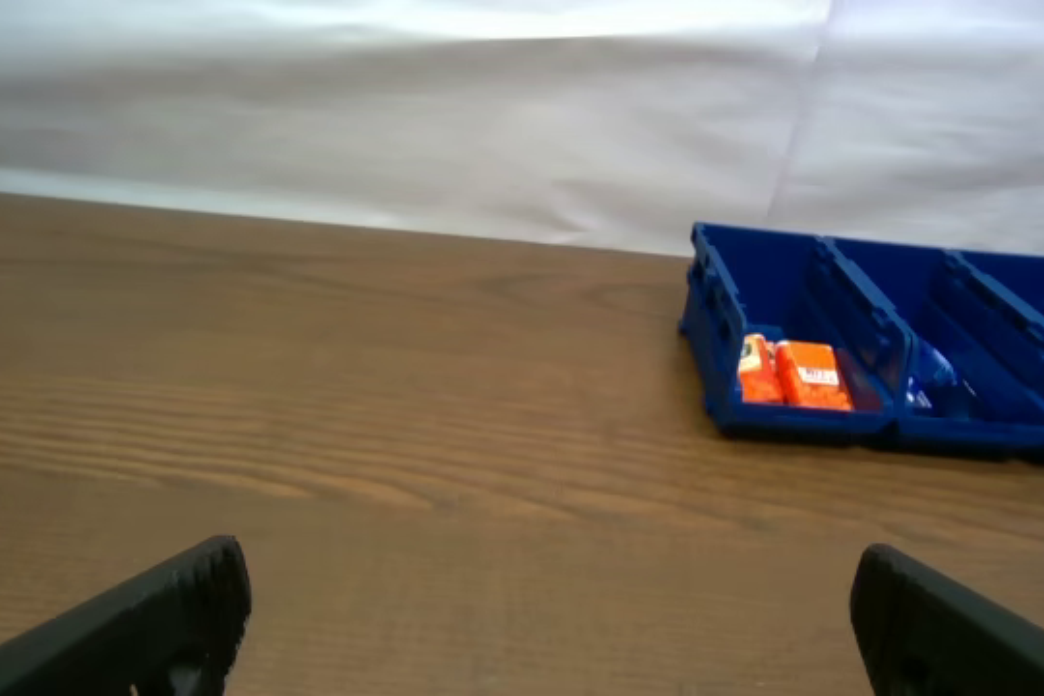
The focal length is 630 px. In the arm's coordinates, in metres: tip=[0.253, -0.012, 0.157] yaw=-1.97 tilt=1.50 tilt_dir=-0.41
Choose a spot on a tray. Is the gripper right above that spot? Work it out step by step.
Tray: pixel (899, 337)
Spot straight below the gripper: below the picture
Error right in the picture ≈ 0.198 m
Error up in the picture ≈ 0.255 m
Picture right, in the arm's axes = (cos(yaw), sin(yaw)) = (cos(-1.97), sin(-1.97)) = (-0.389, -0.921)
Picture up, in the arm's axes = (-sin(yaw), cos(yaw)) = (0.921, -0.389)
Move = error right × picture right + error up × picture up = 0.198 × (-0.389, -0.921) + 0.255 × (0.921, -0.389) = (0.158, -0.282) m
New position = tip + move = (0.253, -0.012) + (0.158, -0.282) = (0.411, -0.294) m
Distance to move = √(0.158² + (-0.282)²) = 0.323 m
Lined up (within 0.02 m)? 0.323 ≥ 0.02, so no
